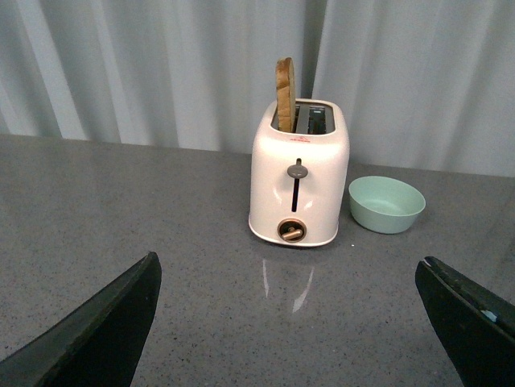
Question: depth from camera for the toaster at <299, 167>
Use a full sentence.
Answer: Looking through the camera, the toaster at <299, 167> is about 37.1 cm away.

Question: My fingers vs the toaster at <299, 167>: how far apart, left to right? Use a full sentence.
Answer: Seen from the wrist camera, the toaster at <299, 167> is offset from the fingertips by 4.1 cm to the right.

